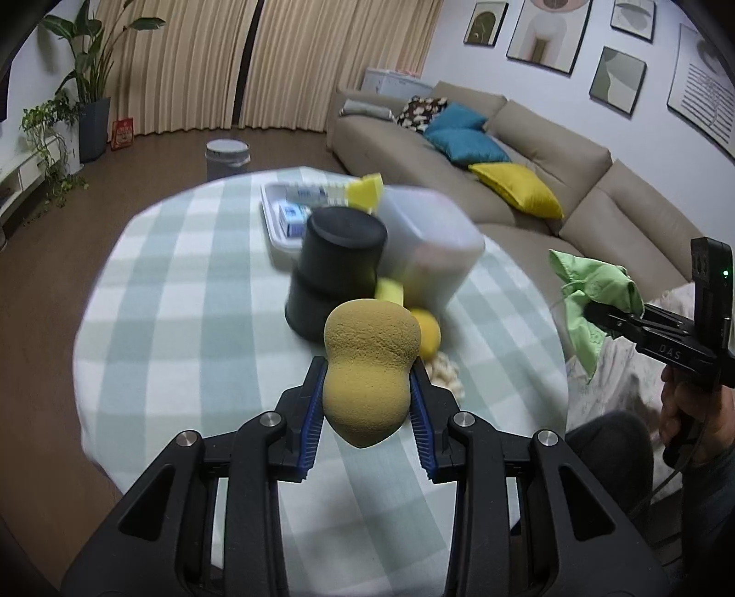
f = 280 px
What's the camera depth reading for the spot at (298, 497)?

approximately 16.2cm

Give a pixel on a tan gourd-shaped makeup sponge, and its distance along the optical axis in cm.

(370, 374), 9.5cm

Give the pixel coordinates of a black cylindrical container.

(337, 271)

